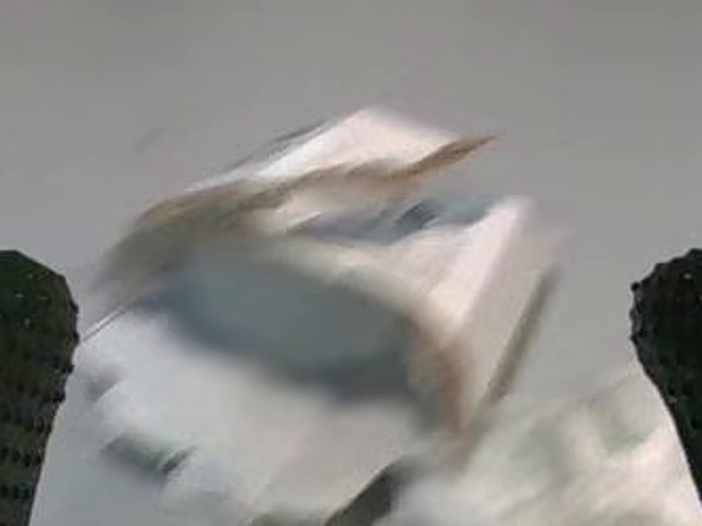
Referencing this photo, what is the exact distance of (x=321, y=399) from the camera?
0.22 metres

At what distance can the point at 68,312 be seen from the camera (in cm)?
9.9

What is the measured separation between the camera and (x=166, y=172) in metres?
0.32

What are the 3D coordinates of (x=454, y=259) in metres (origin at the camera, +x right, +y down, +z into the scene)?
(0.025, -0.001, 0.215)

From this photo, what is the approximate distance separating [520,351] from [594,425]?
1.92 inches

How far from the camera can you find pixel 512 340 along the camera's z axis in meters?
0.24

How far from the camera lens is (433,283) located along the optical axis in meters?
0.21

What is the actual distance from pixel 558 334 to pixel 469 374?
4.6cm

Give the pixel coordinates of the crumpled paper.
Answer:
(325, 293)

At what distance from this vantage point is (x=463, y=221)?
8.85 inches

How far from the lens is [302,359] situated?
22.4cm

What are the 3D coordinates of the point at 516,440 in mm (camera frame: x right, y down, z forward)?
(35, 38, 190)

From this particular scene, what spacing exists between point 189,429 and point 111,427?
0.065 ft

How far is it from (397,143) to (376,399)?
6.6cm

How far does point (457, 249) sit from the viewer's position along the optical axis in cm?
21.7
